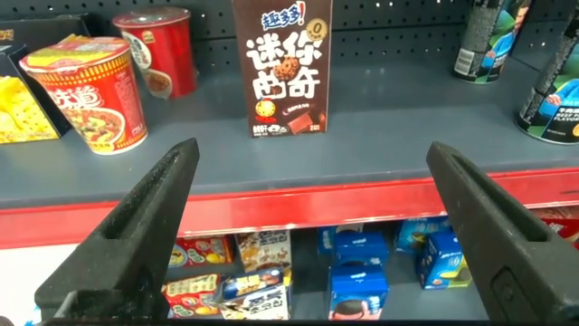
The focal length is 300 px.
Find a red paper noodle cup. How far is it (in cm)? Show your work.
Location: (86, 91)
Endpoints: (64, 115), (131, 57)
Span in pixels = √((131 - 64)² + (115 - 57)²) = 89 px
Physical span ≈ 8.7 cm
Depth = focal length × physical span / span in pixels = 300 × 8.7 / 89 = 29.3 cm
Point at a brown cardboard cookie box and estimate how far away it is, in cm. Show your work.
Location: (283, 68)
Endpoints: (242, 68), (328, 68)
Span in pixels = 328 - 242 = 86 px
Physical span ≈ 8.5 cm
Depth = focal length × physical span / span in pixels = 300 × 8.5 / 86 = 29.7 cm
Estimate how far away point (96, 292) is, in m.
0.063
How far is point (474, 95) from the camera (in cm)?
42.1
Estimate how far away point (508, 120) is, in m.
0.366
